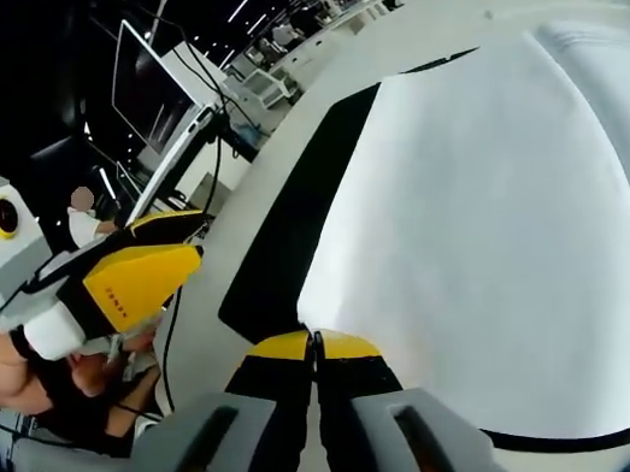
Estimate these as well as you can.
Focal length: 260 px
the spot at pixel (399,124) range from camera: 19.4 centimeters
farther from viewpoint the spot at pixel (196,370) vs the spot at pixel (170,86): the spot at pixel (170,86)
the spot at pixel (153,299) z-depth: 8.3 centimeters
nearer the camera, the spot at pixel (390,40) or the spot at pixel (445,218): the spot at pixel (445,218)
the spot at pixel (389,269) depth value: 13.0 centimeters
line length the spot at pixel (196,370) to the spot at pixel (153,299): 15.9 centimeters
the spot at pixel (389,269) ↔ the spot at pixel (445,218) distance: 4.0 centimeters
